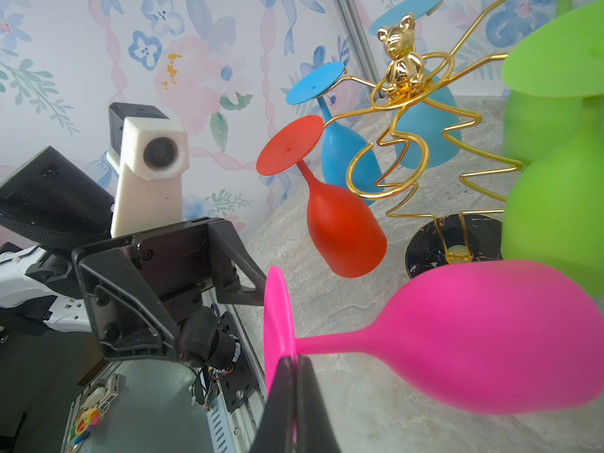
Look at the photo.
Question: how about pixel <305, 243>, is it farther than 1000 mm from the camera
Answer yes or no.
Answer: no

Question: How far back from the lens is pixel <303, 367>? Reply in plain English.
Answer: The depth is 84 mm.

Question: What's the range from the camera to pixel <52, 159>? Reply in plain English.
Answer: Somewhere near 189 mm.

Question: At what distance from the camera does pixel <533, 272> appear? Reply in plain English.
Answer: It's about 147 mm away.

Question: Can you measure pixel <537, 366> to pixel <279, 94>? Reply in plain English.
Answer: Around 717 mm, point to point.

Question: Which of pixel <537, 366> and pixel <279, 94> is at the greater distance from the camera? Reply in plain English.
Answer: Pixel <279, 94>, it's more distant.

